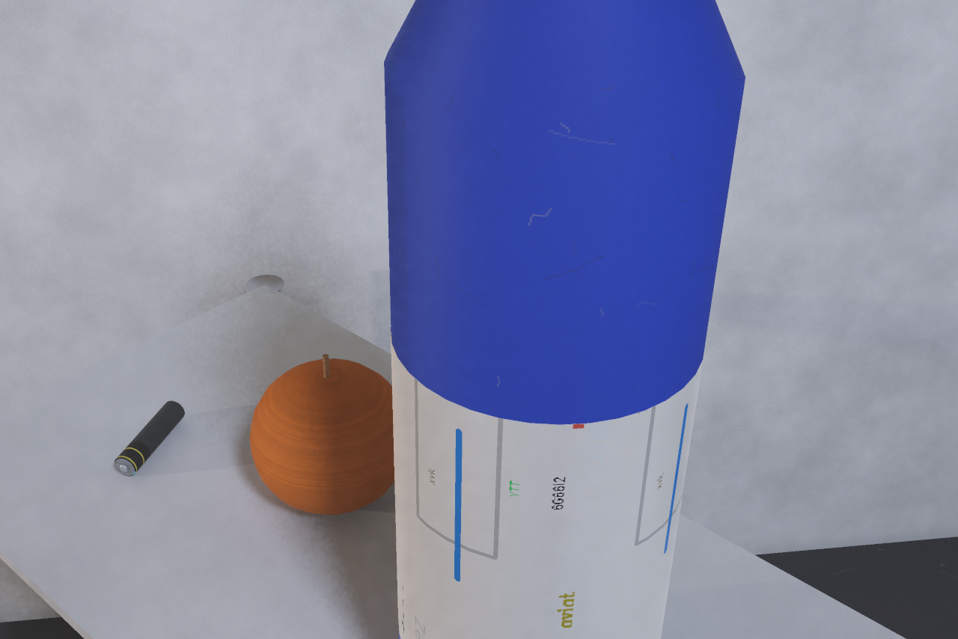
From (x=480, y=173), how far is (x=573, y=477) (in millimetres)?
87

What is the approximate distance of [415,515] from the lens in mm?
325

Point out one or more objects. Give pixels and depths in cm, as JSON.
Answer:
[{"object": "battery", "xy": [149, 438], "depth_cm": 50.6}]

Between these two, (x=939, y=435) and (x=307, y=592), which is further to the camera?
(x=939, y=435)

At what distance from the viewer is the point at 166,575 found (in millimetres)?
449

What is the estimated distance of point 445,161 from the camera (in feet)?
0.839

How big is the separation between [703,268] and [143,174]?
42.3cm

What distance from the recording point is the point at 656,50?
24.4cm

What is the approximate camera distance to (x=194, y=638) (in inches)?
16.62

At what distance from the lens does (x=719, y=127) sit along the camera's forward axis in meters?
0.258

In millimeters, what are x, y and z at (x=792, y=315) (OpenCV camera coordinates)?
(203, -3, 737)

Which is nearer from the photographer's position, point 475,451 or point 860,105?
point 475,451

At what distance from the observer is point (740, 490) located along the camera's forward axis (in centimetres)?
81.5

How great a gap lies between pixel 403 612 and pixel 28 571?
179 mm

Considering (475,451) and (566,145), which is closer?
(566,145)

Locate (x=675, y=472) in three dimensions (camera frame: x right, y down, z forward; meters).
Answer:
(0.055, 0.043, 0.316)

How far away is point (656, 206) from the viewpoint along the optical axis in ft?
0.840

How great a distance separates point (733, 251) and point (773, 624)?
317mm
